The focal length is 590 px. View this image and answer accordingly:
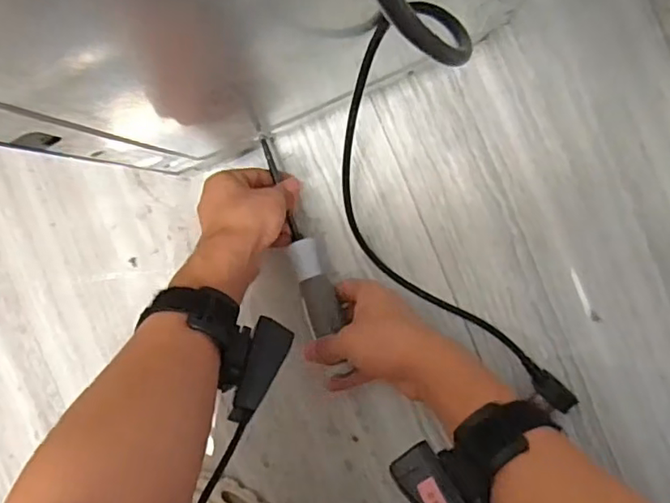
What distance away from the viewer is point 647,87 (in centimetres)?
50.4

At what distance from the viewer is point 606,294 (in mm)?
520

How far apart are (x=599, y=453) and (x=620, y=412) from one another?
0.04m

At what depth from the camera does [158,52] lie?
1.469 ft

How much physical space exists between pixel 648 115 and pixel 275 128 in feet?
1.03

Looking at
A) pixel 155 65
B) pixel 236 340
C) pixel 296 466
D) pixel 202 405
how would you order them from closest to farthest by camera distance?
pixel 202 405 → pixel 236 340 → pixel 155 65 → pixel 296 466

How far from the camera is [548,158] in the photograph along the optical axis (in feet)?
1.69

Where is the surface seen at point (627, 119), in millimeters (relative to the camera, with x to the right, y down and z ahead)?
(243, -110, 503)

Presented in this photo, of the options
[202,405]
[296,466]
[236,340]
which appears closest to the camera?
[202,405]

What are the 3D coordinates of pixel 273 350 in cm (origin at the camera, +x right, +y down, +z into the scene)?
(-4.3, 7.0, 41.0)

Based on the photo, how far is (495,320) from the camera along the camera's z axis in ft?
1.73

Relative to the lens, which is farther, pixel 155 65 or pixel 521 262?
pixel 521 262

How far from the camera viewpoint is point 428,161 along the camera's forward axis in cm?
52.4

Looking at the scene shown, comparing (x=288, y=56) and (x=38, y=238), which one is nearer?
(x=288, y=56)

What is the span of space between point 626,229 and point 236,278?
1.111 ft

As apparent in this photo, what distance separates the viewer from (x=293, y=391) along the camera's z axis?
55.4 cm

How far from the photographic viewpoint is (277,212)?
44.9 cm

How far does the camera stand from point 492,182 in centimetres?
51.9

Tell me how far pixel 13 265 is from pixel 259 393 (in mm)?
330

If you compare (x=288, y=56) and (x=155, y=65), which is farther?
(x=288, y=56)

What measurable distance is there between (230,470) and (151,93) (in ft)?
1.16

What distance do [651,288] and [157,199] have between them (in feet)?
1.47

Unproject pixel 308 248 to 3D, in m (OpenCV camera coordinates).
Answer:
(-0.023, -0.002, 0.499)
